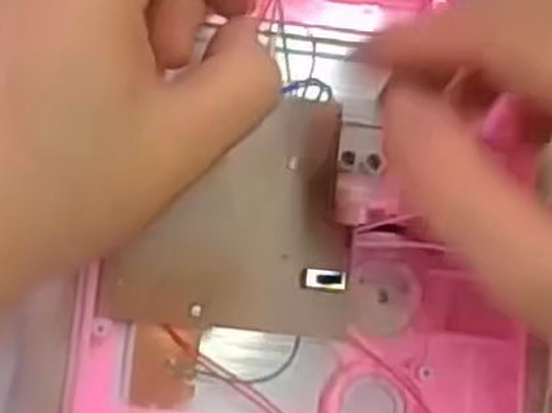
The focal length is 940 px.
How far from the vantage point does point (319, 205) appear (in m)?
0.290

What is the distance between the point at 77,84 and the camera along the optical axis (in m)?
0.212

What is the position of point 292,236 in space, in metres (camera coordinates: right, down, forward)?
(0.004, 0.009, 0.288)

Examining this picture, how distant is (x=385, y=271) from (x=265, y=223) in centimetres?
4.3

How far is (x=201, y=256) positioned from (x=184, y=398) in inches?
1.72

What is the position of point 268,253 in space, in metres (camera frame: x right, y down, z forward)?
(-0.003, 0.014, 0.287)

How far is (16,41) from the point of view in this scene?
211 mm

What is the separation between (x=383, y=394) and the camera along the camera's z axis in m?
0.300

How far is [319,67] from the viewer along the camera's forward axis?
0.968 feet

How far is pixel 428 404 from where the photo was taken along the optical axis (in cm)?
29.9

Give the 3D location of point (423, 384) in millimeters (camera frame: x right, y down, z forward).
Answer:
(44, 55, 301)

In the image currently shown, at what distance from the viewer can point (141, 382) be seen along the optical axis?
0.287 metres

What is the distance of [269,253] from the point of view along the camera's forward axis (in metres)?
0.287

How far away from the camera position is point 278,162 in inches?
11.44
